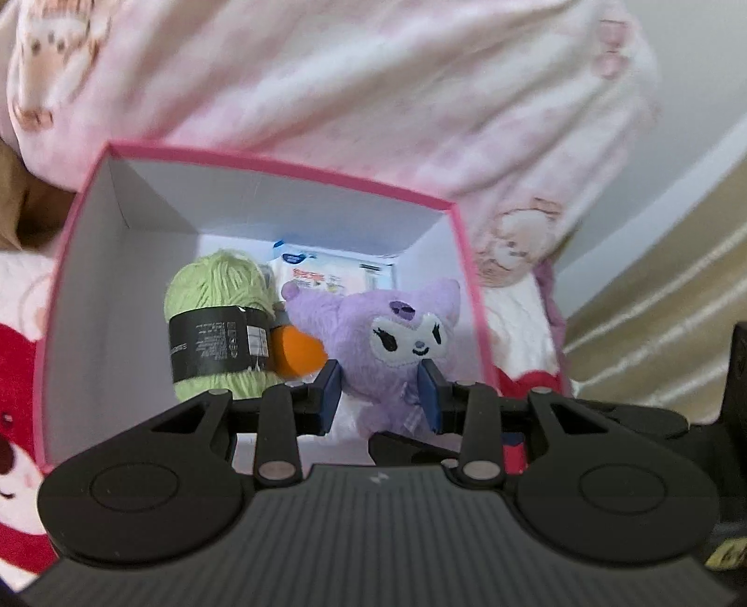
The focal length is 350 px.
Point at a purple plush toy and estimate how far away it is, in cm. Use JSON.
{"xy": [377, 334], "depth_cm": 15.6}
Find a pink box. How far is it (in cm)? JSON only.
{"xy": [151, 209], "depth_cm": 24.1}
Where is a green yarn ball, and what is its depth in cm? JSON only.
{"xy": [224, 277], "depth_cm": 21.5}
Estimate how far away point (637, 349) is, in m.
0.58
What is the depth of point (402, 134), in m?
0.27
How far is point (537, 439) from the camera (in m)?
0.08
